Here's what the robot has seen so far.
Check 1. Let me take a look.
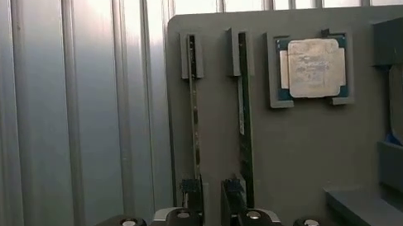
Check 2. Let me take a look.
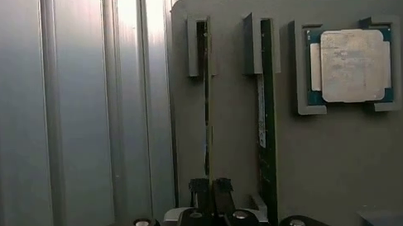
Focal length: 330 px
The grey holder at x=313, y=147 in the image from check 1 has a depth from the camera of 25.4 cm.
